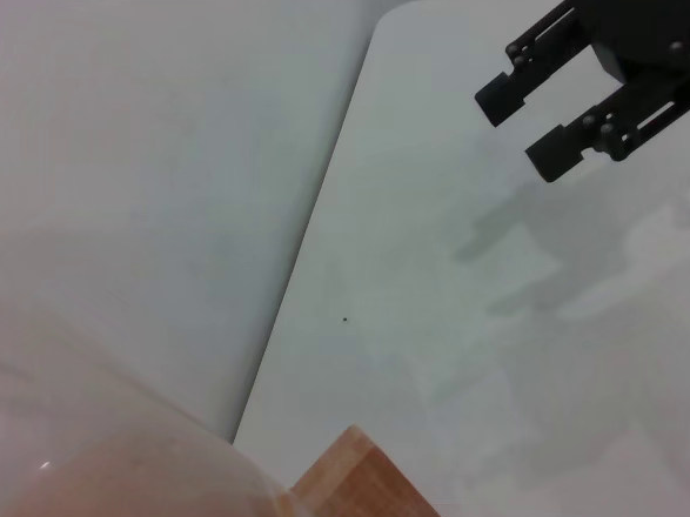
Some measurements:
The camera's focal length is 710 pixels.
the spot at pixel <538, 496> z-depth - 32.6 cm
deeper of the spot at pixel <308, 72> and the spot at pixel <547, 317> - the spot at pixel <308, 72>
spatial distance the spot at pixel <308, 72> to the spot at pixel <312, 106> - 2.7 cm
range the spot at pixel <419, 284> to the spot at pixel <377, 489> - 19.5 cm
